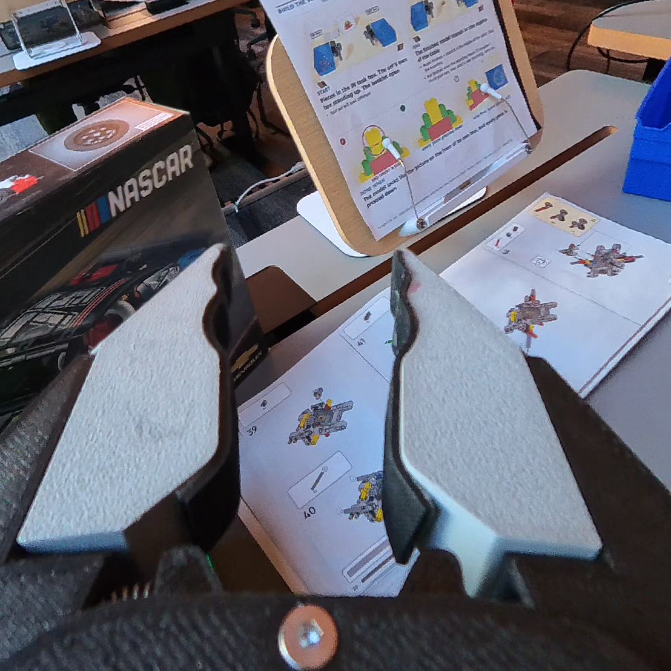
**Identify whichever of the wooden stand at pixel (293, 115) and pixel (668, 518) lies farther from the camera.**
the wooden stand at pixel (293, 115)

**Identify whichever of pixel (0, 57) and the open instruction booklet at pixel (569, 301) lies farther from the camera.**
pixel (0, 57)

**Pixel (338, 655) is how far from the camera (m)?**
0.052 m

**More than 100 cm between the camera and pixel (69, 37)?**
yes

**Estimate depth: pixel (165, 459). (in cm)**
7.3 cm

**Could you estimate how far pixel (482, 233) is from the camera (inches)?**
23.6 in

